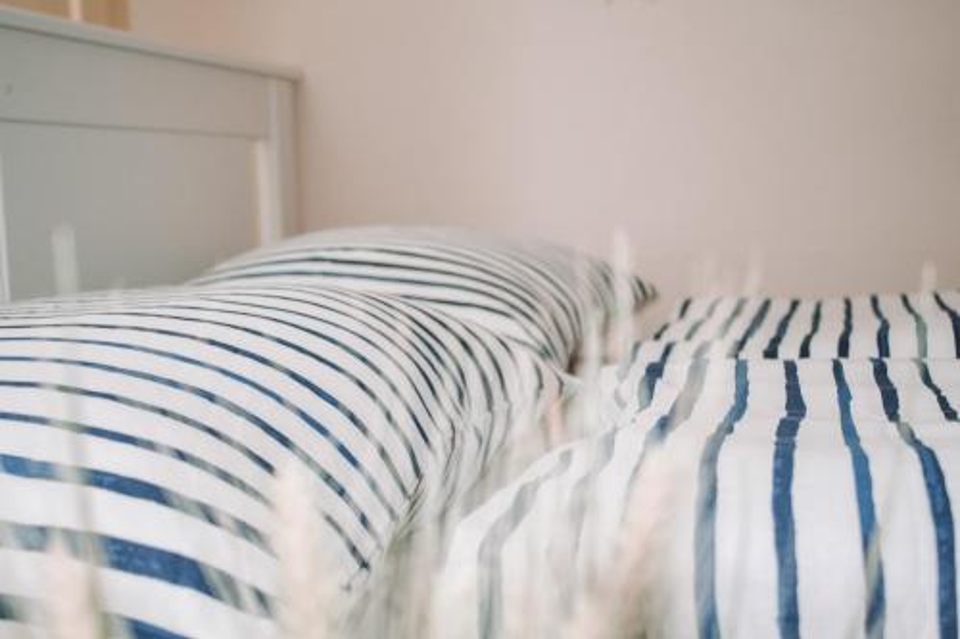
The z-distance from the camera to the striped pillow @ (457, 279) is 1615 millimetres.
